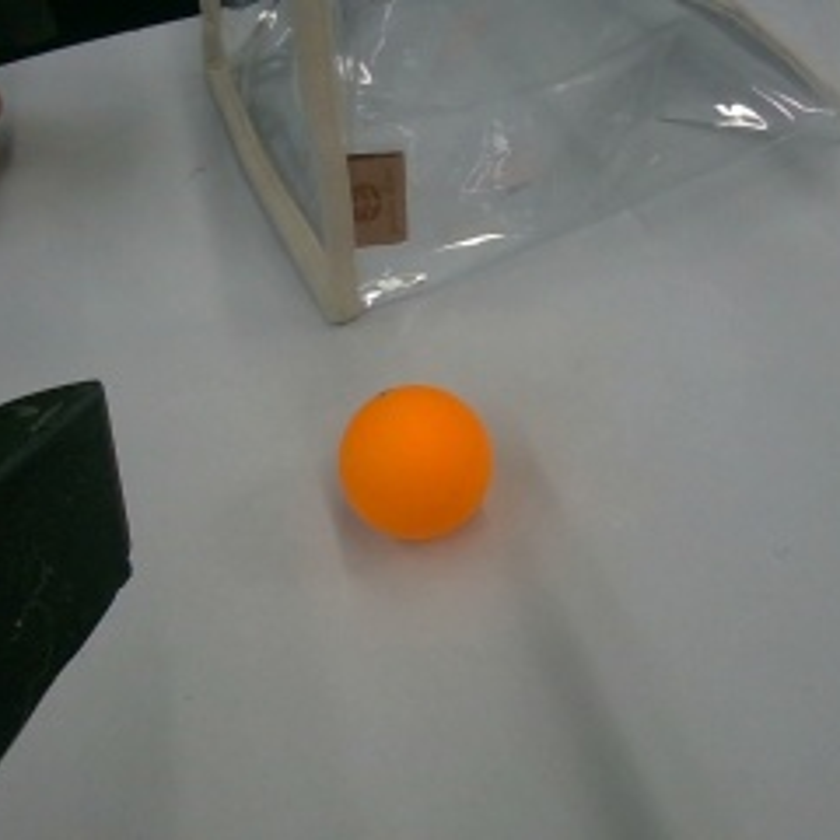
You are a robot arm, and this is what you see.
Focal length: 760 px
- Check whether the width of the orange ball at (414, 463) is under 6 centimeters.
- yes
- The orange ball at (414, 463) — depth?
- 186 millimeters
